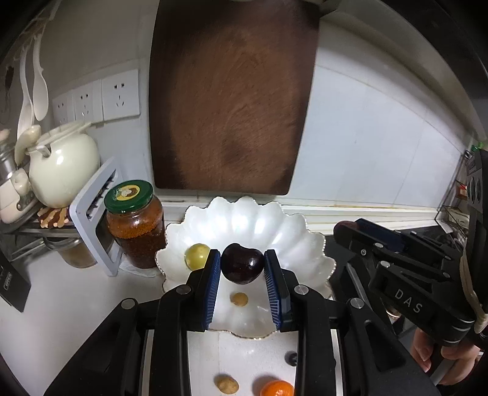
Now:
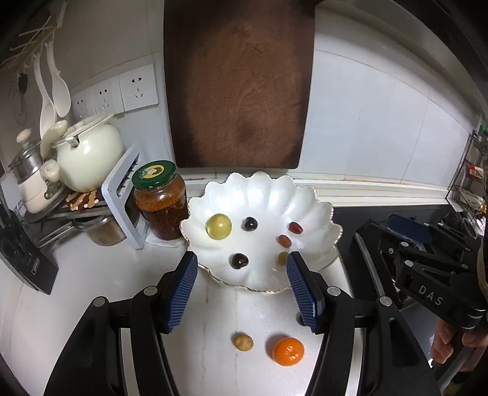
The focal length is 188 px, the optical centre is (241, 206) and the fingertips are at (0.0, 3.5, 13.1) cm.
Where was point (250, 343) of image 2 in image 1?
[236, 387]
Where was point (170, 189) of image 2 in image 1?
[146, 215]
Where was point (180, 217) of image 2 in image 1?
[156, 246]
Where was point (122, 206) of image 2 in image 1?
[92, 229]
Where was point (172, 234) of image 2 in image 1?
[147, 263]
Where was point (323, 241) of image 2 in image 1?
[314, 275]
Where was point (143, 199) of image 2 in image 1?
[116, 224]
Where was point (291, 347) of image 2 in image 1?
[280, 390]
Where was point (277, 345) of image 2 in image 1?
[265, 388]
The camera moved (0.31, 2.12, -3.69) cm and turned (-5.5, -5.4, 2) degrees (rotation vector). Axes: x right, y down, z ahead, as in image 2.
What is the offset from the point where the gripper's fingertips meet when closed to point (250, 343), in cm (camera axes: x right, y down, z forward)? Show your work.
Match in image 1: (236, 387)
Lens distortion: too large to triangulate
Estimated depth ≈ 21.3 cm
Right of the camera ≈ 1.3 cm
Down from the camera ≈ 19.2 cm
Offset = (right, down, depth) − fingertips = (1.3, 19.2, 21.3) − (0.0, 3.5, 13.1) = (1.3, 15.7, 8.2) cm
Would closing now pinch that exact spot? no
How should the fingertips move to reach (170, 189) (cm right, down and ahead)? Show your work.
Match in image 1: (146, 215)
Lens distortion: too large to triangulate
Estimated depth ≈ 30.6 cm
Right of the camera ≈ -12.2 cm
Down from the camera ≈ -2.9 cm
Offset = (right, down, depth) − fingertips = (-12.2, -2.9, 30.6) − (0.0, 3.5, 13.1) = (-12.2, -6.4, 17.5) cm
Would closing now pinch that exact spot? no
